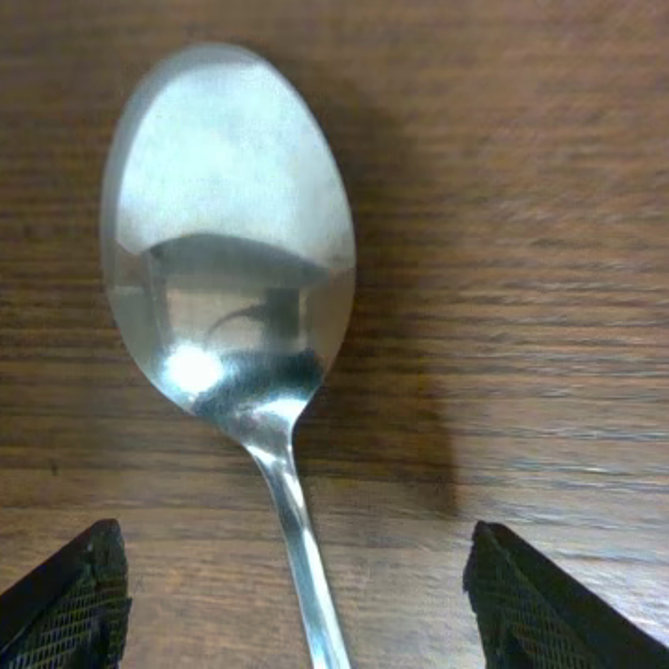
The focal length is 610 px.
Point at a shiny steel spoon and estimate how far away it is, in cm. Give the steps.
Pixel: (235, 242)
Edge pixels: (131, 355), (335, 355)
Size in pixels = 335 - 131 = 204 px
Actual size ~ 3.3 cm
Depth = focal length * actual size / size in pixels = 610 * 3.3 / 204 = 9.9 cm
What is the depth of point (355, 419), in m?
0.11
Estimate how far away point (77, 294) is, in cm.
11.2
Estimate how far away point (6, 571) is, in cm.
11.9
